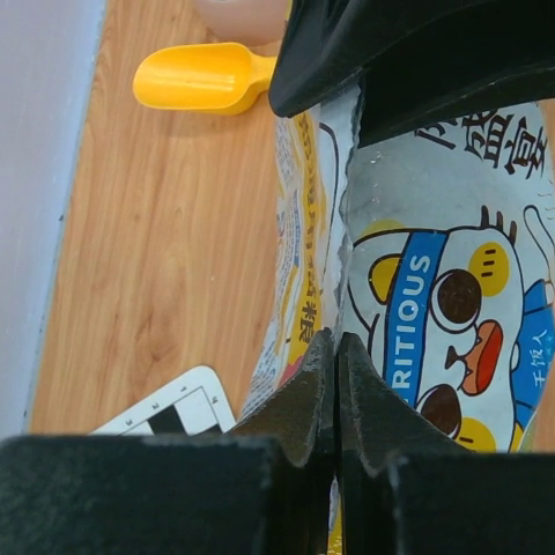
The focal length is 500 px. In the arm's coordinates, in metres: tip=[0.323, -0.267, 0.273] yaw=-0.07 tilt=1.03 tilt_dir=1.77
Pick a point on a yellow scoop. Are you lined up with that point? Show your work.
Yellow scoop: at (199, 78)
Where the gripper would land, going straight down: (385, 337)
Offset right in the image ~ -0.221 m
Offset up in the image ~ 0.215 m
Image right, in the arm's axes = (cos(yaw), sin(yaw)) = (cos(-0.07), sin(-0.07)) = (0.998, -0.070)
Image up, in the arm's axes = (-sin(yaw), cos(yaw)) = (0.070, 0.998)
Move = offset right * image right + offset up * image up = -0.221 * (0.998, -0.070) + 0.215 * (0.070, 0.998) = (-0.206, 0.230) m
Goal = tip + move = (0.323, -0.267) + (-0.206, 0.230) = (0.117, -0.037) m
Length of the move = sqrt((-0.206)**2 + 0.230**2) = 0.309 m
Lined up (within 0.02 m)? 0.309 >= 0.02, so no
